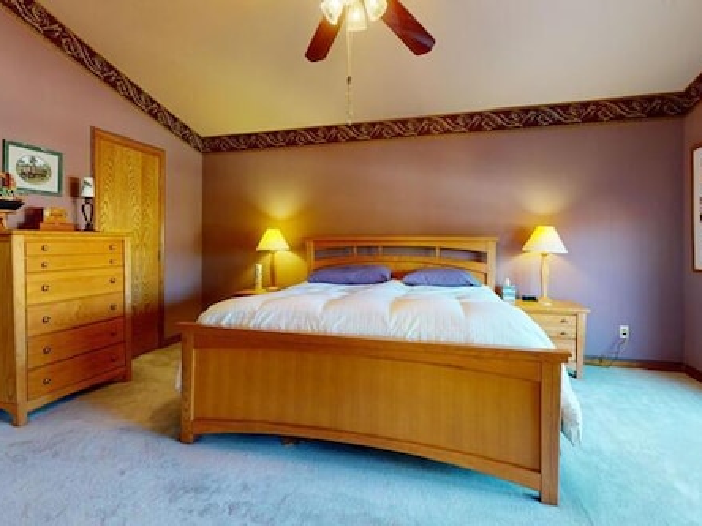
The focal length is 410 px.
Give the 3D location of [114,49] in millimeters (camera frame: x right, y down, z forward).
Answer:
(-2097, -1890, 3555)

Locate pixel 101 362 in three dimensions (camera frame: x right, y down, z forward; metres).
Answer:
(-1.98, 0.79, 3.19)

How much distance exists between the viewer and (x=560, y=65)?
338cm

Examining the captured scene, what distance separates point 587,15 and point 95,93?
160 inches

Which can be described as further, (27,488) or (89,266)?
(89,266)

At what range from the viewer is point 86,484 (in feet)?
6.51

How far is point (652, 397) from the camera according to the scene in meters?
3.16

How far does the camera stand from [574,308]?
3580 millimetres

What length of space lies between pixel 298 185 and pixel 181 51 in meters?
1.79

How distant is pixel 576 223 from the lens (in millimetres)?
4008

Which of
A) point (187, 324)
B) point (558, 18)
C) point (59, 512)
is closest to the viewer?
point (59, 512)

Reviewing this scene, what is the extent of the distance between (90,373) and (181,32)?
2.83 metres

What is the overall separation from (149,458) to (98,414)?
845mm

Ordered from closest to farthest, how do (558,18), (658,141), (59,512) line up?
1. (59,512)
2. (558,18)
3. (658,141)

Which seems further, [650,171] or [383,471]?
[650,171]

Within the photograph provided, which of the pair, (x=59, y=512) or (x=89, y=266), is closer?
(x=59, y=512)

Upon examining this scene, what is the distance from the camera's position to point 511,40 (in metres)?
3.15

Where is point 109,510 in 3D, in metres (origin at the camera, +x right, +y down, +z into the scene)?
(-1.08, 1.10, 1.79)

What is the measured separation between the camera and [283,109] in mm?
4285

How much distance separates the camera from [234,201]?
5039mm

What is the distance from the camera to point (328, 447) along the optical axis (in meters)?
2.36

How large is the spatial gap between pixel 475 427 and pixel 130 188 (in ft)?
12.7

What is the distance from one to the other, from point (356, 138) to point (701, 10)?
9.64ft
